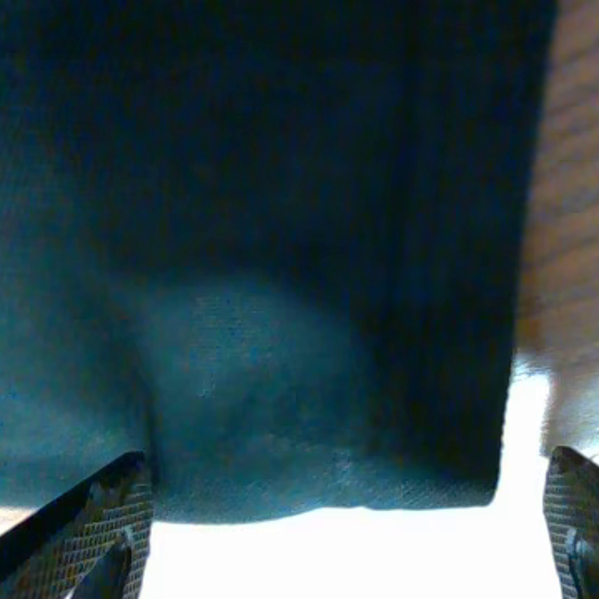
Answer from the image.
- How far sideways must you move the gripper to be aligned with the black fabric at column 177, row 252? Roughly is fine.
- 0.03 m to the left
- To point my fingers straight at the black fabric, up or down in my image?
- Up
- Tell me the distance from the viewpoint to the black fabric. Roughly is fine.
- ~0.09 m
